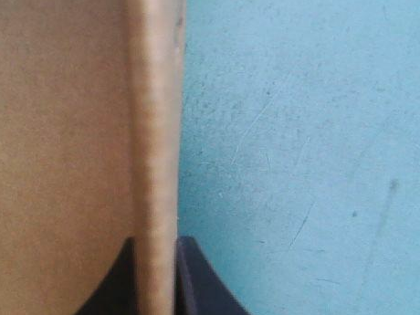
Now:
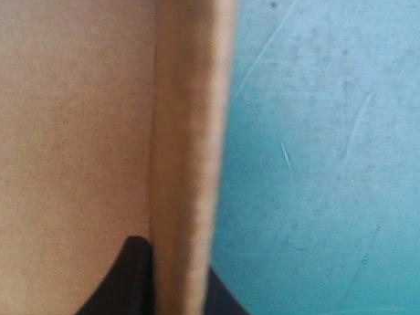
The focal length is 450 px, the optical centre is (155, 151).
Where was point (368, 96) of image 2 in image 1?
[308, 137]
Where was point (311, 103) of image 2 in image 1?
[283, 137]
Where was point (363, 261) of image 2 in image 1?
[305, 220]
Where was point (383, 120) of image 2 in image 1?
[315, 149]
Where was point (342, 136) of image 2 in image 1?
[296, 154]
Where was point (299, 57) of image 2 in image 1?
[278, 115]
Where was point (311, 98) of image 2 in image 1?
[283, 134]
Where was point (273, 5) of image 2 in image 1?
[268, 92]
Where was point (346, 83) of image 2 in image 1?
[299, 130]
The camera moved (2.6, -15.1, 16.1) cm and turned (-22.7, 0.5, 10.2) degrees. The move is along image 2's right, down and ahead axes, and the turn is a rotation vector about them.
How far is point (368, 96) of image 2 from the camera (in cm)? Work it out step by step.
In image 1: (308, 137)
Lens distortion: small
Without the rotation = (308, 137) rotated by (22.7, -0.5, -10.2) degrees = (298, -84)
Shift in y = -84 - 96 = -180 px
Pixels from centre = -84 - 151 = -235 px
Depth = (focal length × move down - pixels from centre × move ahead) / shift = (450 × (-15.1) - (-235) × 16.1) / (-180) = (-6795 - (-3783.5)) / (-180) = -3011.5 / (-180) = 16.7 cm
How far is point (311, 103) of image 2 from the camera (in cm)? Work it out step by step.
In image 1: (283, 137)
Lens distortion: small
Without the rotation = (283, 137) rotated by (22.7, -0.5, -10.2) degrees = (270, -79)
Shift in y = -79 - 103 = -182 px
Pixels from centre = -79 - 151 = -230 px
Depth = (focal length × move down - pixels from centre × move ahead) / shift = (450 × (-15.1) - (-230) × 16.1) / (-182) = (-6795 - (-3703)) / (-182) = -3092 / (-182) = 17.0 cm
